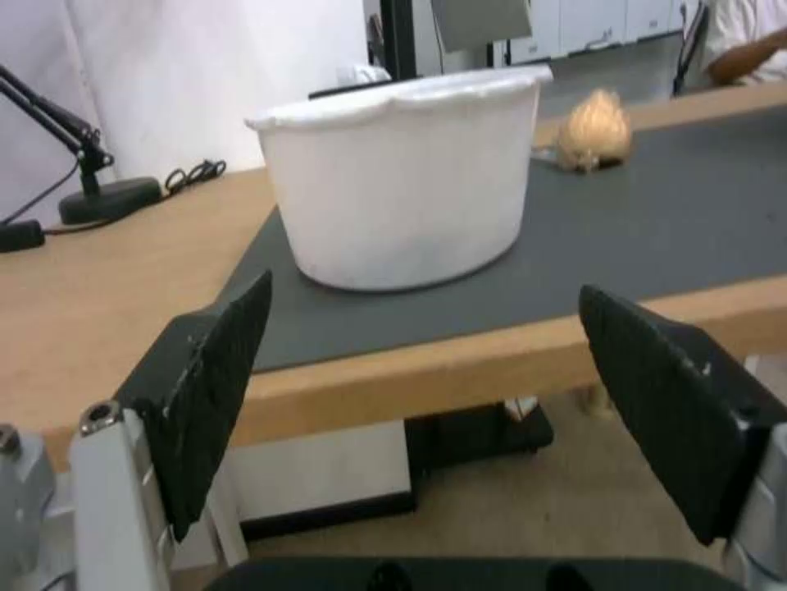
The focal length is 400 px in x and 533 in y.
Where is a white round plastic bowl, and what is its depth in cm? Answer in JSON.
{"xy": [402, 180], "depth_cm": 25.6}
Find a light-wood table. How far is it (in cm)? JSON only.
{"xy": [107, 288], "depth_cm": 39.2}
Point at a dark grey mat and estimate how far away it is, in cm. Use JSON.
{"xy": [697, 214], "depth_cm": 34.1}
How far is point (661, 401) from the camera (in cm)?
9.2
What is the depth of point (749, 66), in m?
1.661
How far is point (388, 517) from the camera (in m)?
1.120
